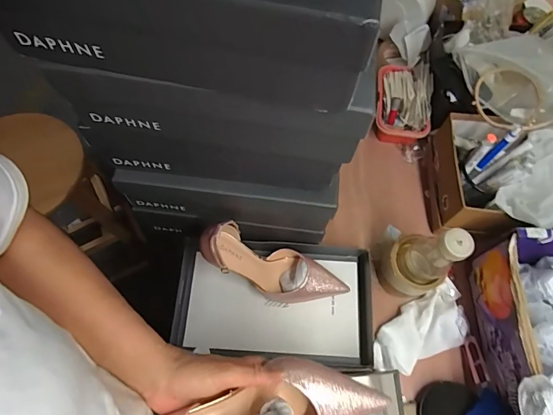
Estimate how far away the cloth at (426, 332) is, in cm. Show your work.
Edges: (373, 363), (463, 308)
Actual size ≈ 16.5 cm
Size in the image = √((463 − 373)² + (363 − 308)²) = 105 px
Focal length ≈ 380 px
Depth = focal length × actual size / size in the image = 380 × 16.5 / 105 = 59.7 cm
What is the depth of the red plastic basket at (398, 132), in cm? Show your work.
Edges: (401, 65), (401, 144)
Actual size ≈ 15.7 cm
Size in the image = 144 − 65 = 79 px
Depth = focal length × actual size / size in the image = 380 × 15.7 / 79 = 75.5 cm
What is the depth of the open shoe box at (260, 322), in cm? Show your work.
Edges: (177, 288), (372, 312)
Actual size ≈ 31.9 cm
Size in the image = √((372 − 177)² + (312 − 288)²) = 196 px
Depth = focal length × actual size / size in the image = 380 × 31.9 / 196 = 61.8 cm
